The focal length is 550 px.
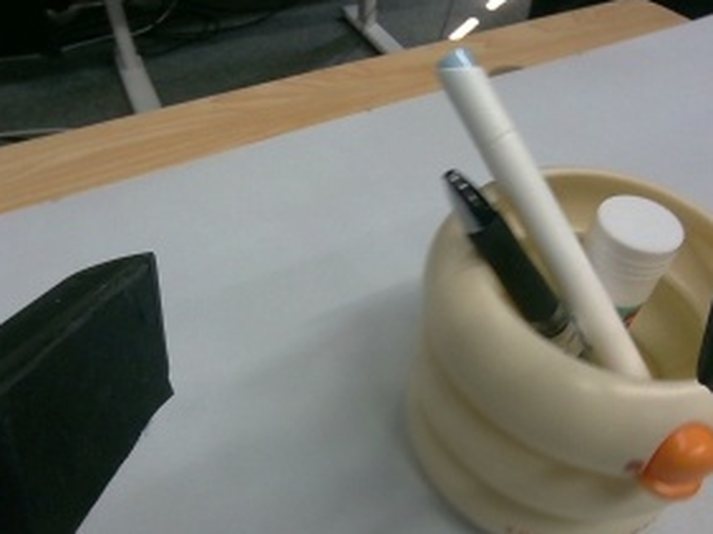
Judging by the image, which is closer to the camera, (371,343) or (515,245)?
(515,245)

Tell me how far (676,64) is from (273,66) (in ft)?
4.63

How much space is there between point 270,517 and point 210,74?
1.63 metres

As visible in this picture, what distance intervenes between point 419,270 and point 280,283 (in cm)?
6.9

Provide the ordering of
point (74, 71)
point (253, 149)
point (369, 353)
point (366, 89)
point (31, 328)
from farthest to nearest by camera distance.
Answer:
point (74, 71) > point (366, 89) > point (253, 149) > point (369, 353) > point (31, 328)

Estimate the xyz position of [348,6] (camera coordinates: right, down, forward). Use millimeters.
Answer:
(-26, -923, 1913)

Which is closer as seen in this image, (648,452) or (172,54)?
(648,452)

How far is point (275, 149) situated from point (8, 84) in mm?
1595

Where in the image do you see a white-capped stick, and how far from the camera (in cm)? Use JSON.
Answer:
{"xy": [633, 243], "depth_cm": 15.2}

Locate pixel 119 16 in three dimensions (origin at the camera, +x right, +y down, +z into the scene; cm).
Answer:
(-62.6, -66.5, 145.7)

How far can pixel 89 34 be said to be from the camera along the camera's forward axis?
5.771 feet

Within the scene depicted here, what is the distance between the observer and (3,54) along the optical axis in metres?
1.61

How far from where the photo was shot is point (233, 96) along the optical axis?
0.42 meters

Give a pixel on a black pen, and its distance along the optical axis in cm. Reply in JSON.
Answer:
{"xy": [500, 255], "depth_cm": 14.2}

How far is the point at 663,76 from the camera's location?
0.42 metres

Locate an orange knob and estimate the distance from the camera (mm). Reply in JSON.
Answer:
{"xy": [678, 457], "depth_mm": 120}

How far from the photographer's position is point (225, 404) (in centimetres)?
22.6

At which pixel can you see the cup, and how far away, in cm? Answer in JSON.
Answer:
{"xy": [527, 419], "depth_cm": 13.4}

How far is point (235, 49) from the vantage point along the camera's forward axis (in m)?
1.74

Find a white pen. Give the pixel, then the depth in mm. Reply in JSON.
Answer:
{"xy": [535, 205], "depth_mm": 153}

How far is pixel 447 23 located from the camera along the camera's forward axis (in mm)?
1926

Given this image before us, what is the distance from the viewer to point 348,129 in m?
0.36
